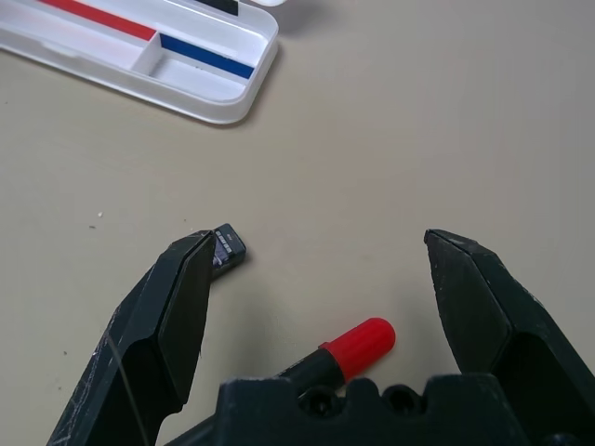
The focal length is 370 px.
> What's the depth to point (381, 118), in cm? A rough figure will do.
approximately 24 centimeters
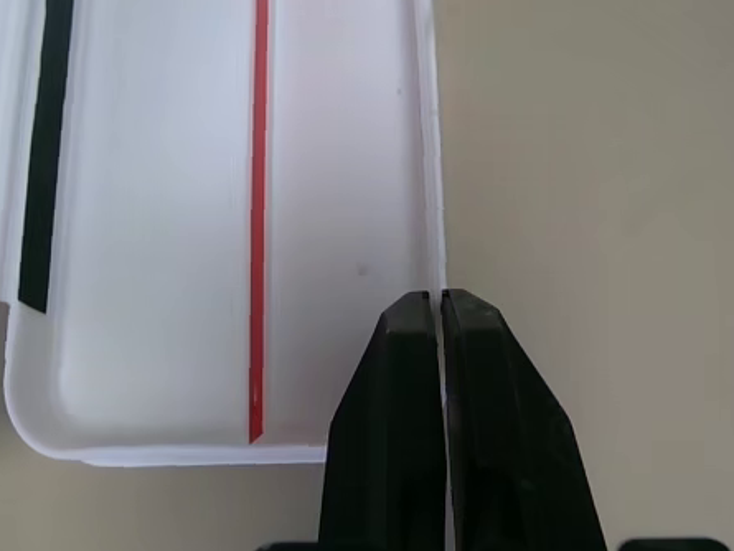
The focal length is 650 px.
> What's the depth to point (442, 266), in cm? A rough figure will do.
approximately 14 centimeters
